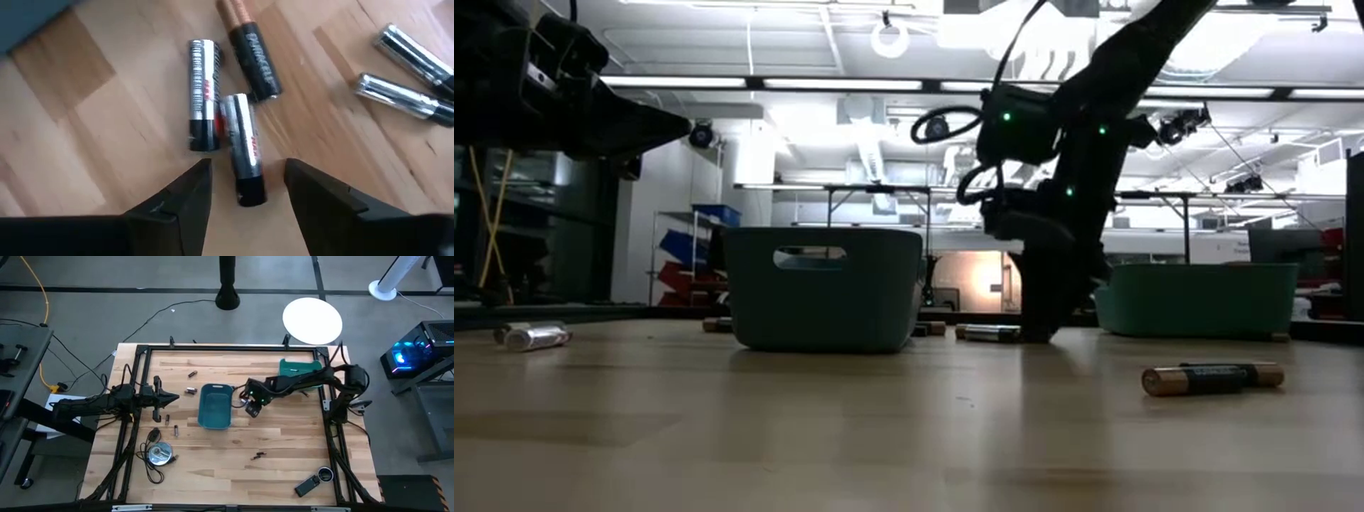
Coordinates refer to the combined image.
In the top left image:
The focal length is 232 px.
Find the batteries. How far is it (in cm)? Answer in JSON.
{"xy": [241, 145], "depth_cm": 10.0}
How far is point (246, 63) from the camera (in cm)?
10.0
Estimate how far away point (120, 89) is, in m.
0.117
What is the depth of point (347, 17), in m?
0.105
